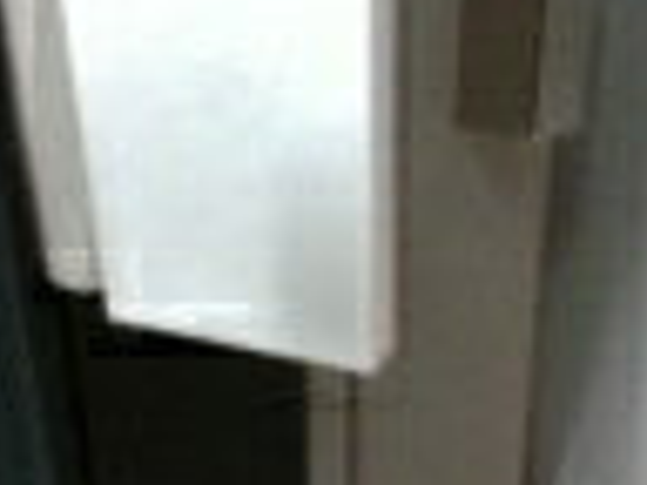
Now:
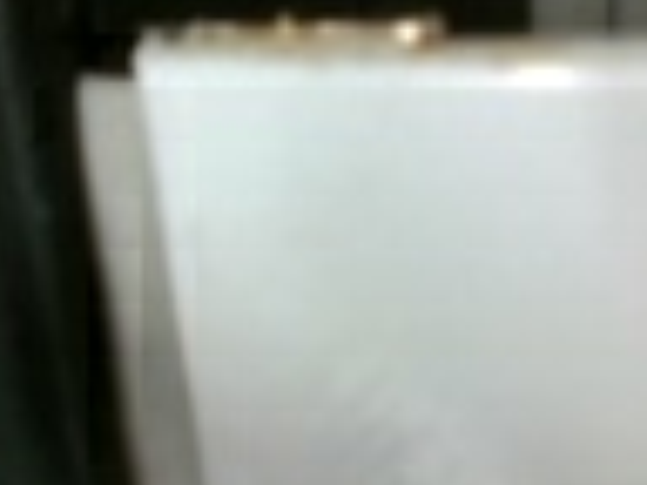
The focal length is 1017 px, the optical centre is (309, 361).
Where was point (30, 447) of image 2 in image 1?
out of view
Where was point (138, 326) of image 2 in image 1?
[28, 43]
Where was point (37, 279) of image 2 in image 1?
out of view
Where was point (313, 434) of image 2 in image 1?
[153, 81]
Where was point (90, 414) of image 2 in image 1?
out of view
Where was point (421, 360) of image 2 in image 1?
[215, 15]
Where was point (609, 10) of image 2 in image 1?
out of view
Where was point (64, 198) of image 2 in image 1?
out of view
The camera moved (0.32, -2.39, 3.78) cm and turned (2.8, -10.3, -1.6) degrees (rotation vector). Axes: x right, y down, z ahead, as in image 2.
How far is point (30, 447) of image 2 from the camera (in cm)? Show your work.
In image 1: out of view, so can't triangulate
Depth by eye: about 7.7 cm
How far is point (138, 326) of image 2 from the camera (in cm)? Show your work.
In image 1: (28, 43)
Lens distortion: small
Without the rotation = (28, 43) rotated by (-2.8, 10.3, 1.6) degrees = (228, 101)
Parallax in y = 101 - 326 = -225 px
Pixels from centre = 101 - 361 = -260 px
Depth = (focal length * move down - pixels from centre * move ahead) / parallax = (1017 * (-2.39) - (-260) * 3.78) / (-225) = (-2430.63 - (-982.8)) / (-225) = -1447.83 / (-225) = 6.4 cm
